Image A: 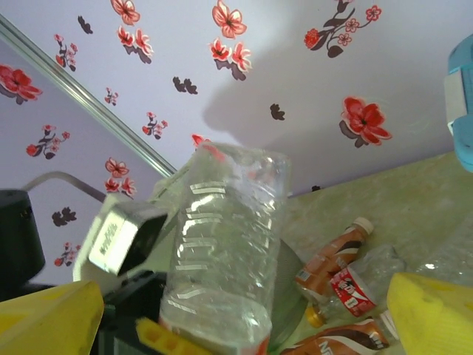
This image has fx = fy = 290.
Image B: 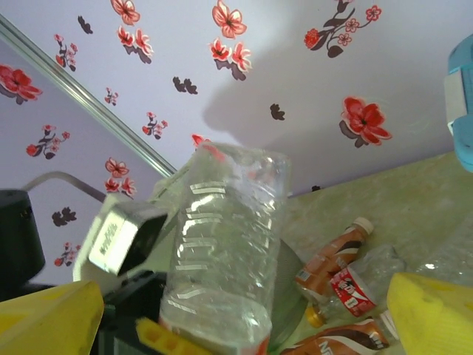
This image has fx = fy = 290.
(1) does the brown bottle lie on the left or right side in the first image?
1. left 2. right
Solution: 2.
